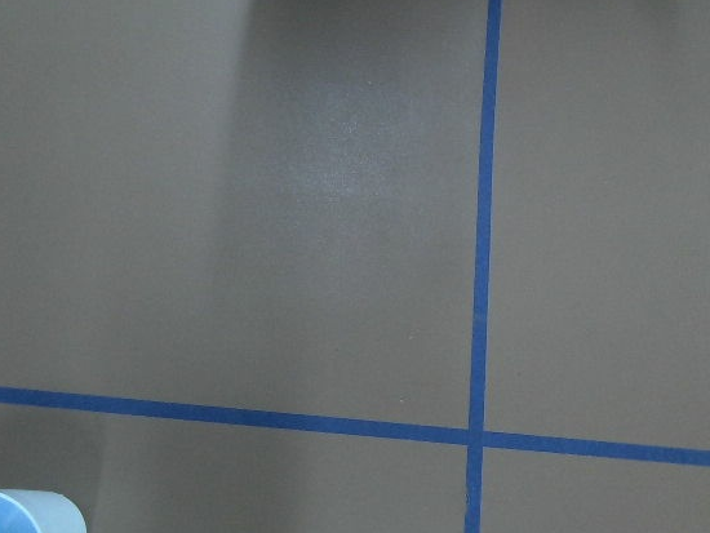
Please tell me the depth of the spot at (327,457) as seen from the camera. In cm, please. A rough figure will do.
38 cm
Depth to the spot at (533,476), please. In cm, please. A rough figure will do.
38 cm
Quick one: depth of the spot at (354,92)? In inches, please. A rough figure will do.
17 in
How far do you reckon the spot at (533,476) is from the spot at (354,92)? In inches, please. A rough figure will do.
11 in
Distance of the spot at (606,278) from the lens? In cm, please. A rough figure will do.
42 cm
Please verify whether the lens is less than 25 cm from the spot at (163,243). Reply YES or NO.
NO
